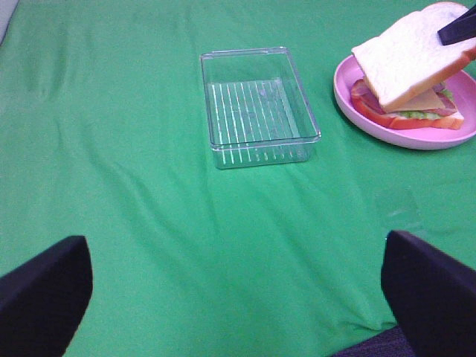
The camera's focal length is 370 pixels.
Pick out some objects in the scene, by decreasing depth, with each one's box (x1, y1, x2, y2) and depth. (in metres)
1. pink plate: [334, 55, 476, 150]; 0.547 m
2. clear plastic container: [200, 47, 321, 169]; 0.532 m
3. green tablecloth: [0, 0, 476, 357]; 0.494 m
4. sandwich: [350, 1, 476, 129]; 0.467 m

